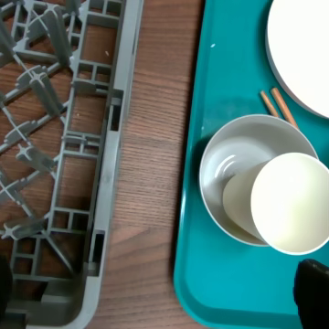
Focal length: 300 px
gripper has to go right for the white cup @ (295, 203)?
yep

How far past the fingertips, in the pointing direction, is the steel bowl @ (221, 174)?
Close to 20.2 centimeters.

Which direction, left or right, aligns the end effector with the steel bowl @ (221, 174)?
Right, no doubt.

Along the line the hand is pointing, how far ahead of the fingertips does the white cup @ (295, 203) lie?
12.5 centimeters forward.

